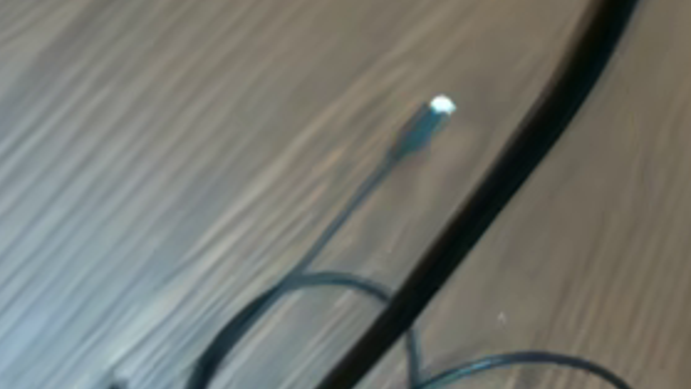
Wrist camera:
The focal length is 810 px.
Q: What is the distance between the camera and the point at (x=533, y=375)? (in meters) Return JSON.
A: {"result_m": 0.415}
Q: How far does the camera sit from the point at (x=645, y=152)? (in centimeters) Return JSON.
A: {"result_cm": 48.8}
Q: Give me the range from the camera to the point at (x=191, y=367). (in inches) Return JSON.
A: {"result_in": 14.4}
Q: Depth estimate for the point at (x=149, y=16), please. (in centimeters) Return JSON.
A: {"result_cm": 41.5}
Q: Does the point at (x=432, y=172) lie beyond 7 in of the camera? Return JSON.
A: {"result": true}
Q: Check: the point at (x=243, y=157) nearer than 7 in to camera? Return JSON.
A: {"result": false}
